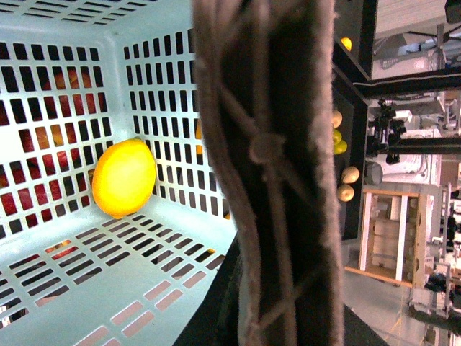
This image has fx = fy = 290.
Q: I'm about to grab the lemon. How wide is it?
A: approximately 7.3cm
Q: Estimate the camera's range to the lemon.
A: approximately 30.9cm
